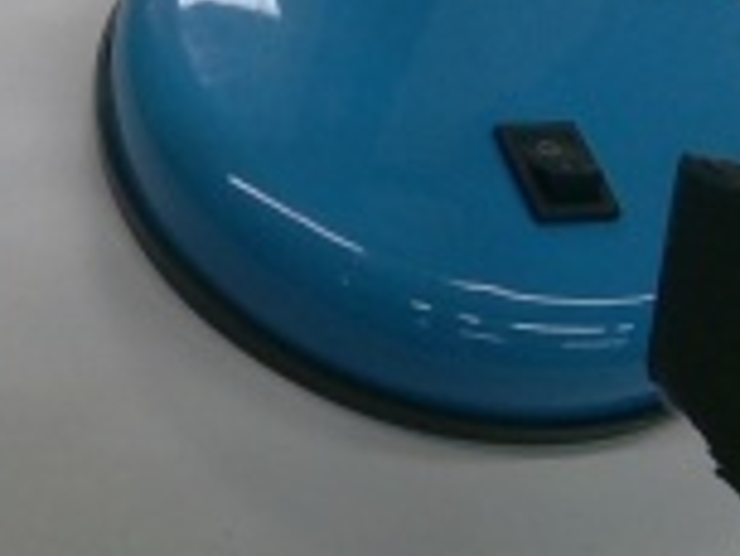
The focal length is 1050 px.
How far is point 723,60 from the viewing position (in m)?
0.214

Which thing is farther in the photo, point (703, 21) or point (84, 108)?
point (703, 21)

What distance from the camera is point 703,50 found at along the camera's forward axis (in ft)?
0.704

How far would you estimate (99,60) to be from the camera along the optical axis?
0.203 m

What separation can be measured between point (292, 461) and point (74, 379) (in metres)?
0.037

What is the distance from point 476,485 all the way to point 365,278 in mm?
38

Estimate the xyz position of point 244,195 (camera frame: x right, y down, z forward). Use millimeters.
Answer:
(-21, -13, 169)

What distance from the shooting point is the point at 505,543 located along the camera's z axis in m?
0.169

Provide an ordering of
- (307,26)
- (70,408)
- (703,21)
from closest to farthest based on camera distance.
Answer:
(70,408)
(307,26)
(703,21)

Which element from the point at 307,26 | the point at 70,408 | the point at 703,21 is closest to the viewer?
the point at 70,408

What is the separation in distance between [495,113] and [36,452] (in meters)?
0.097

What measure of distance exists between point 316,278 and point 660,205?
6.1 centimetres

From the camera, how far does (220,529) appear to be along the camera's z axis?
15.8cm

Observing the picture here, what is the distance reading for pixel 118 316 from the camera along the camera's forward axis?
0.571 ft

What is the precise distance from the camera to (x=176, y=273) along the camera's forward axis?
6.99 inches

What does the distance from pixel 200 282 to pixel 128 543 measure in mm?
45

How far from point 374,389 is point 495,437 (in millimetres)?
21

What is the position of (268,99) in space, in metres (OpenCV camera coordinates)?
(-0.018, -0.031, 0.180)

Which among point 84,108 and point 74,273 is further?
point 84,108

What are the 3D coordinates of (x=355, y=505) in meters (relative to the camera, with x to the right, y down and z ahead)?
(-0.003, 0.035, 0.166)

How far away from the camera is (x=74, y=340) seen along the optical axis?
16.9 cm

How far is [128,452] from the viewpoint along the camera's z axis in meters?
0.161

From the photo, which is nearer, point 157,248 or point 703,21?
point 157,248
